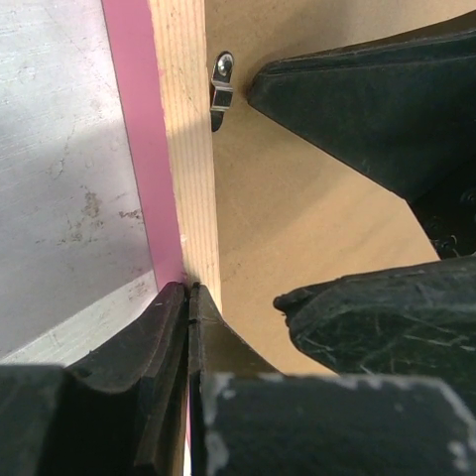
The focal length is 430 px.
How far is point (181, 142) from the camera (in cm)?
11.7
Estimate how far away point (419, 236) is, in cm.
32.2
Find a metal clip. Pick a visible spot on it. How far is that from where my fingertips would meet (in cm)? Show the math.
Where the fingertips would meet: at (188, 292), depth ~ 14.9 cm
Metal clip: at (221, 76), depth ~ 12.9 cm
Ahead = object depth - fingertip depth = 12.9 - 14.9 = -2.0 cm
Right of the fingertips ~ 1.1 cm
Down from the fingertips ~ -6.7 cm
Straight-line distance = sqrt(ahead**2 + right**2 + down**2) = sqrt((-2.0)**2 + 1.1**2 + (-6.7)**2) = 7.1 cm
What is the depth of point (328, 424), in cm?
3.1
